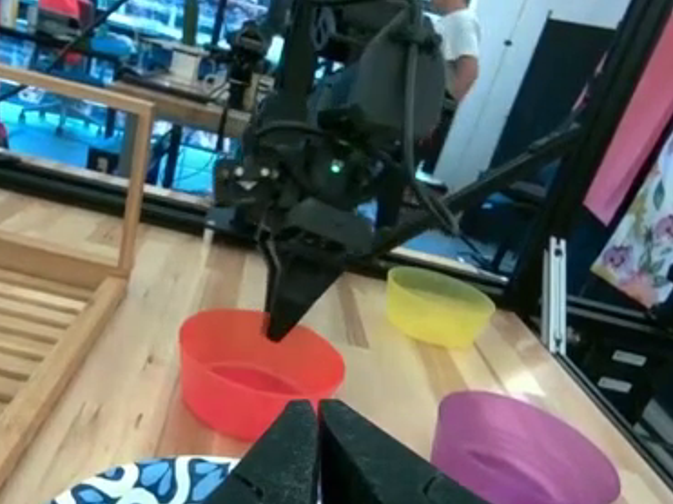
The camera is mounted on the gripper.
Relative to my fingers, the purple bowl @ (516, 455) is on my right.
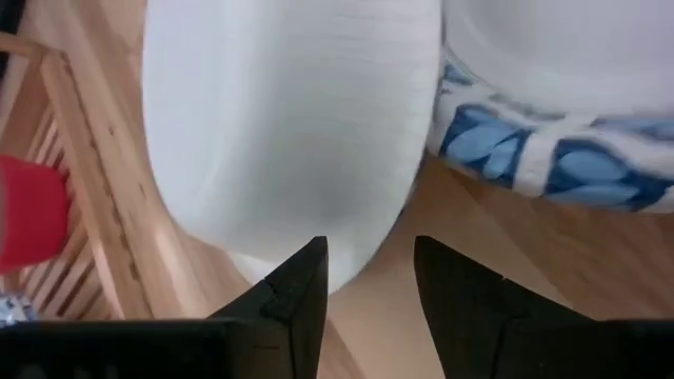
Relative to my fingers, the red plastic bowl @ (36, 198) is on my left.
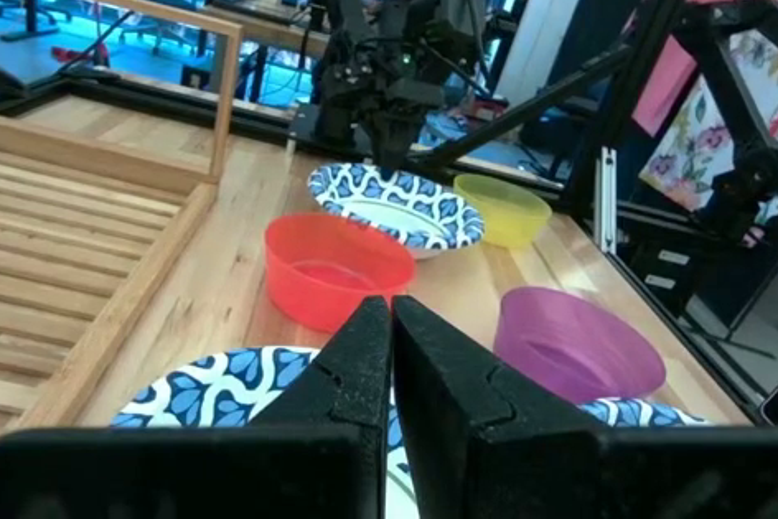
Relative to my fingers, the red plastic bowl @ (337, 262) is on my left.
